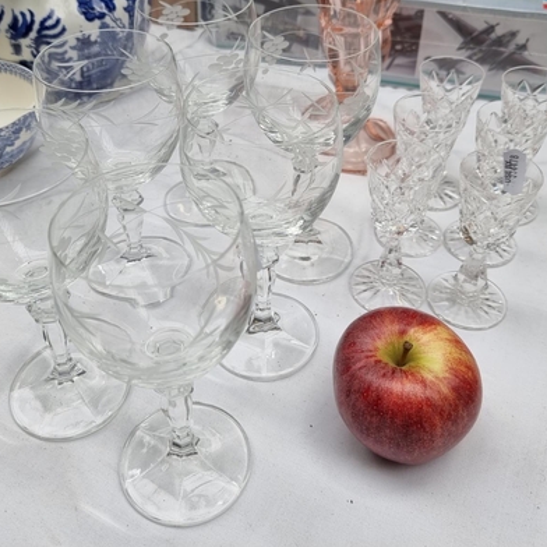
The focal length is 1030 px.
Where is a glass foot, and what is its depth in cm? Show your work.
Location: (187, 472)
Edges: (123, 490), (249, 448)
Size in pixels = sqrt((249 - 123)^2 + (490 - 448)^2) = 133 px
True size: about 6.6 cm
Depth = focal length * true size / size in pixels = 1030 * 6.6 / 133 = 51.1 cm
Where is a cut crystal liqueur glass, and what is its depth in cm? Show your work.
Location: (482, 237)
Edges: (459, 327), (503, 158)
Size in pixels = sqrt((503 - 459)^2 + (327 - 158)^2) = 175 px
True size: about 9.9 cm
Depth = focal length * true size / size in pixels = 1030 * 9.9 / 175 = 58.3 cm
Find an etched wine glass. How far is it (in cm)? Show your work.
Location: (165, 341)
Edges: (140, 190), (196, 522)
Size in pixels = sqrt((196 - 140)^2 + (522 - 190)^2) = 337 px
True size: about 15.7 cm
Depth = focal length * true size / size in pixels = 1030 * 15.7 / 337 = 48.0 cm
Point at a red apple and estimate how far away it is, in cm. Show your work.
Location: (406, 384)
Edges: (362, 317), (447, 450)
Size in pixels = sqrt((447 - 362)^2 + (450 - 317)^2) = 158 px
True size: about 7.7 cm
Depth = focal length * true size / size in pixels = 1030 * 7.7 / 158 = 50.2 cm
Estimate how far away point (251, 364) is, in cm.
56.4
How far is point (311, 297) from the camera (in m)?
0.601
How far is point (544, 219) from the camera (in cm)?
64.4
